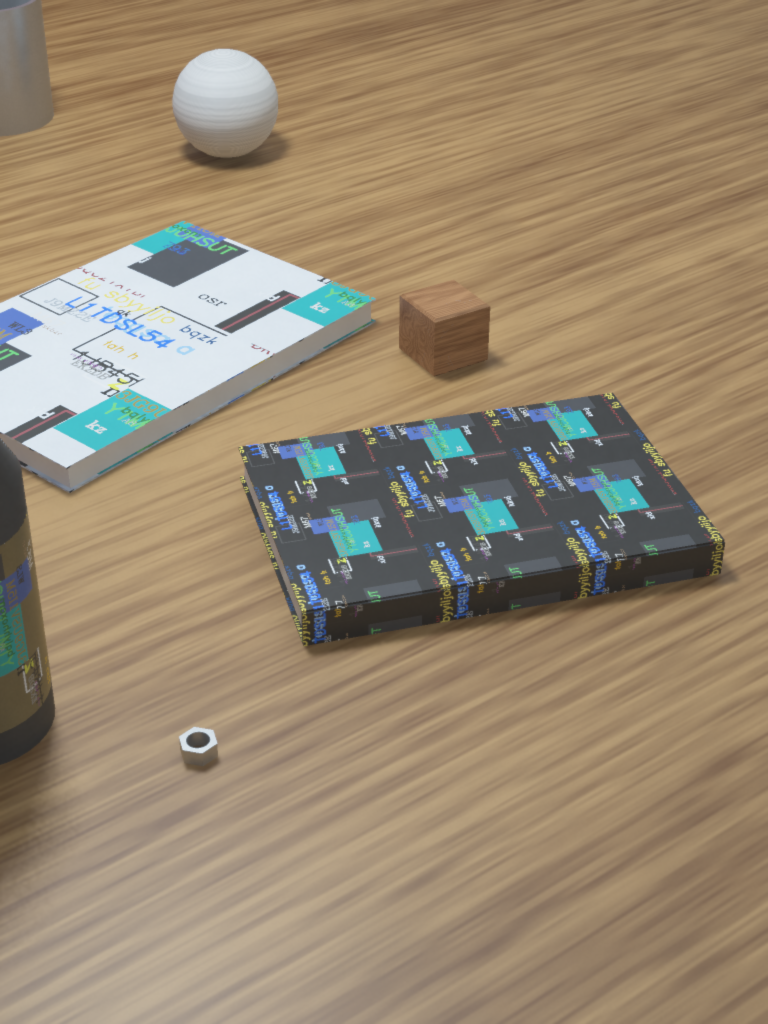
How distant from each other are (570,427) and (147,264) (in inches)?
10.84

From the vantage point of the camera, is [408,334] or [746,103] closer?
[408,334]

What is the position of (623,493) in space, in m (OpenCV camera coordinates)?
(0.105, -0.008, 0.734)

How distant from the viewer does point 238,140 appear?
104.3 cm

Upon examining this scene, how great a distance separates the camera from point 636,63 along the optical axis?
1218 mm

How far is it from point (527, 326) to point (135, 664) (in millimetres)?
329

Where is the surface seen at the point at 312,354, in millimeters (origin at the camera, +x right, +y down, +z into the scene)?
(-37, -81, 865)

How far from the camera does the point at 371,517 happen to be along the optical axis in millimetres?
718

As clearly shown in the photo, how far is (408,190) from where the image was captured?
1.035m

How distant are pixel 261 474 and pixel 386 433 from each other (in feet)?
0.214

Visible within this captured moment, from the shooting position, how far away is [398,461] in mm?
754

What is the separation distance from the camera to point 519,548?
70.0 cm

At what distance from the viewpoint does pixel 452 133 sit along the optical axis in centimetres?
110.9

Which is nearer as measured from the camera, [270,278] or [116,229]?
[270,278]

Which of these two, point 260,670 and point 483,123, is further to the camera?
point 483,123

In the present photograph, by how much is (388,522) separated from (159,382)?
165 millimetres

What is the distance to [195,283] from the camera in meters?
0.901
